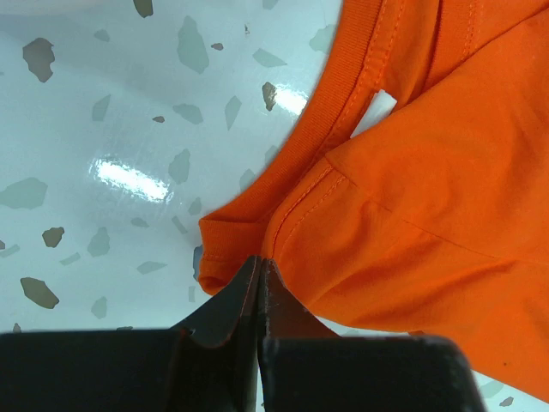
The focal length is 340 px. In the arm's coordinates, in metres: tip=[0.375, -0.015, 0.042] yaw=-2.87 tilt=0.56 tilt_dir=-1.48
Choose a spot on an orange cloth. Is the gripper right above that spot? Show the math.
Orange cloth: at (408, 227)
Going straight down, the gripper lands at: (258, 244)
Error right in the picture ~ 0.082 m
Error up in the picture ~ 0.004 m
Picture right, in the arm's axes = (cos(yaw), sin(yaw)) = (cos(-2.87), sin(-2.87)) = (-0.963, -0.268)
Picture up, in the arm's axes = (-sin(yaw), cos(yaw)) = (0.268, -0.963)
Move = error right * picture right + error up * picture up = 0.082 * (-0.963, -0.268) + 0.004 * (0.268, -0.963) = (-0.078, -0.026) m
Goal = tip + move = (0.375, -0.015) + (-0.078, -0.026) = (0.297, -0.041) m
Length of the move = sqrt((-0.078)**2 + (-0.026)**2) = 0.082 m
Lined up (within 0.02 m)? 0.082 >= 0.02, so no
